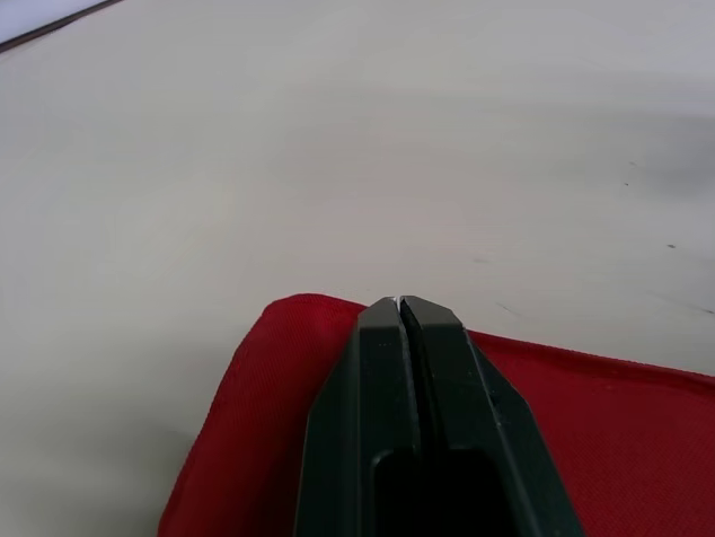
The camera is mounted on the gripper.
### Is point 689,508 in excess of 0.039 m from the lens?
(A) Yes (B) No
A

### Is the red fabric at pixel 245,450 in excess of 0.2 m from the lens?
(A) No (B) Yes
A

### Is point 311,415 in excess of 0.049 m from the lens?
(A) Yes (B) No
A

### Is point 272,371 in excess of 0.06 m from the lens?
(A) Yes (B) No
A

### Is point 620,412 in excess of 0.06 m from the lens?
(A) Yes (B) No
A

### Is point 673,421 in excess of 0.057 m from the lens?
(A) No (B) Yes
B

